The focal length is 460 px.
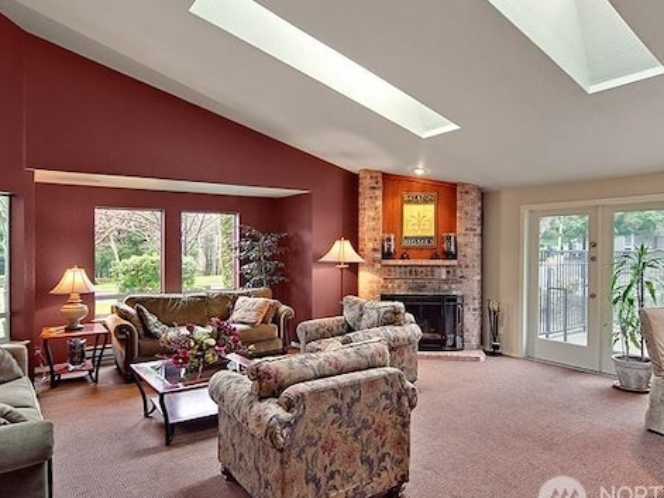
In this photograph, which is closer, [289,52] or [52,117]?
[289,52]

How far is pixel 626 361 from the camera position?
4.78 m

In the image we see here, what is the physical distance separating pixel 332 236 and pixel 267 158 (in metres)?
1.47

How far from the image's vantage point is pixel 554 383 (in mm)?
5036

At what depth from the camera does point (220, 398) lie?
2.78 m

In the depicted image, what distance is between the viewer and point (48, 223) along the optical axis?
5.67m

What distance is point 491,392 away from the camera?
4678 millimetres

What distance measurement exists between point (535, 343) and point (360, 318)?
103 inches

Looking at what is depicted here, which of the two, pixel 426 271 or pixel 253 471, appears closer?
pixel 253 471

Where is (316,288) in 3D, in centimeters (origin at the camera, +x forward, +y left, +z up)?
(681, 23, -58)

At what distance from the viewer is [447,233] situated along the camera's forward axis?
21.9 ft

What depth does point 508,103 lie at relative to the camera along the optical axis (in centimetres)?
390

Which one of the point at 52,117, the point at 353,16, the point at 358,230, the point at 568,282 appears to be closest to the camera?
the point at 353,16

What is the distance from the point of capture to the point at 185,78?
15.8ft

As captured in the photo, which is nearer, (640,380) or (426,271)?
(640,380)

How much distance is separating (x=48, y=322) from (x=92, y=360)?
679 millimetres

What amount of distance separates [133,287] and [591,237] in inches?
234

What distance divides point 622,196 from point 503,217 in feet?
4.94

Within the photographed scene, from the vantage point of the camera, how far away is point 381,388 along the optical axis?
2.62 m

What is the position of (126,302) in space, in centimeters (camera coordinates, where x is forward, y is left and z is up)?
(564, 251, -65)

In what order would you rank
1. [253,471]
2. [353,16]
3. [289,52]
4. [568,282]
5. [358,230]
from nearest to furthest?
[253,471]
[353,16]
[289,52]
[568,282]
[358,230]

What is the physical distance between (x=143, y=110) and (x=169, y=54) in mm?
1410

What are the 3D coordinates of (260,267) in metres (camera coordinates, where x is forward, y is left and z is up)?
(7.03, 1.09, -0.28)
